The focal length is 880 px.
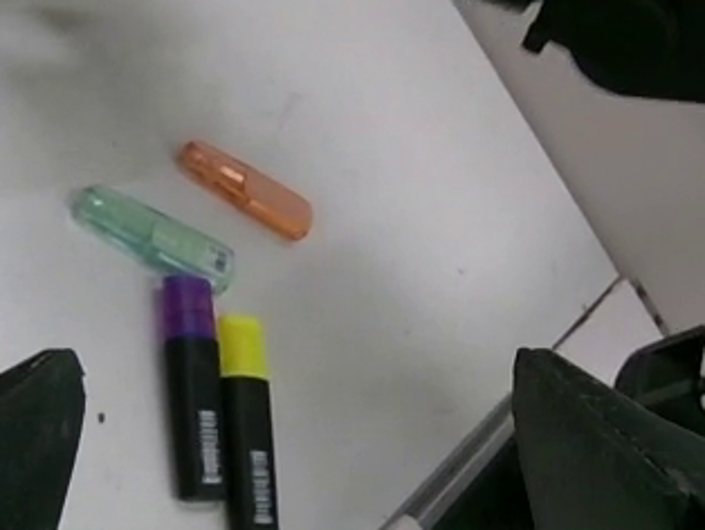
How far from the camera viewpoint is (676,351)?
0.475 meters

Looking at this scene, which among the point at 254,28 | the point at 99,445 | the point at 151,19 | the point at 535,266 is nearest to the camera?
the point at 99,445

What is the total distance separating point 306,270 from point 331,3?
0.240 metres

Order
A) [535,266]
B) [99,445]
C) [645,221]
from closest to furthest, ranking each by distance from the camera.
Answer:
[99,445] < [535,266] < [645,221]

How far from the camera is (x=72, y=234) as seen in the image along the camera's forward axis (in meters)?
0.399

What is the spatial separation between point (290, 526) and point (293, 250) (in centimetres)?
15.6

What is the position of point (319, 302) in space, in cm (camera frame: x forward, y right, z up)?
(49.8, -1.9, -2.1)

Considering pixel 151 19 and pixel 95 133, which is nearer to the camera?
pixel 95 133

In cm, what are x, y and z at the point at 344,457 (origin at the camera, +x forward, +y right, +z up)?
(46.0, -0.4, -10.0)

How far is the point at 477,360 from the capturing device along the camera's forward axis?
0.579m

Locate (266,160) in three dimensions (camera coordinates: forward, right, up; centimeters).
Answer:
(51.7, -5.1, 6.1)

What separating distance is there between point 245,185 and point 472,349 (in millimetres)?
198

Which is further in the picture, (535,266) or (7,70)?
(535,266)

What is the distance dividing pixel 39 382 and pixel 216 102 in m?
0.398

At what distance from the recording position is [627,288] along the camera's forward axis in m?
0.774

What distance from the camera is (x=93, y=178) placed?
422 mm

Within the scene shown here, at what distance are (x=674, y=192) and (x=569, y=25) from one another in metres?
0.437

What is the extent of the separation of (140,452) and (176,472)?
19mm

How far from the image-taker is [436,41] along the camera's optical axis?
2.391 ft

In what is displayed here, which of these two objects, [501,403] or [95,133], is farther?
[501,403]

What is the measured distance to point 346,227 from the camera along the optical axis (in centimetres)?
54.3

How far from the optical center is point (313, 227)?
1.707 feet

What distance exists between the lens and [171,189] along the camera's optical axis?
17.91 inches
